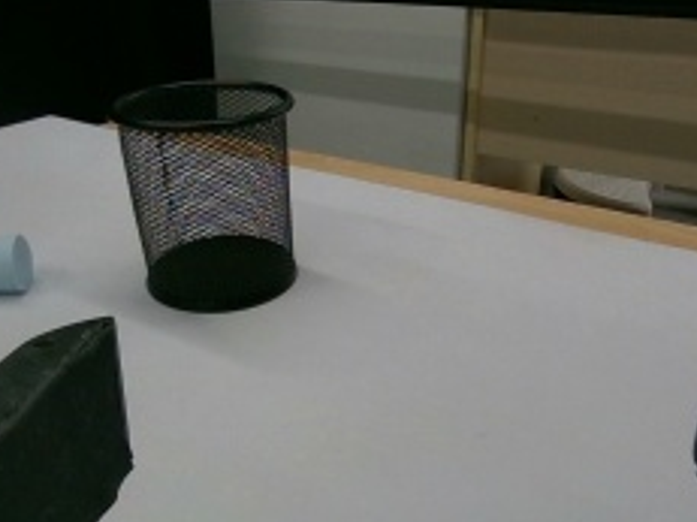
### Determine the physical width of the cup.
7.8 cm.

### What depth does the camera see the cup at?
28.5 cm.

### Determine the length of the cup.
12.4 cm.

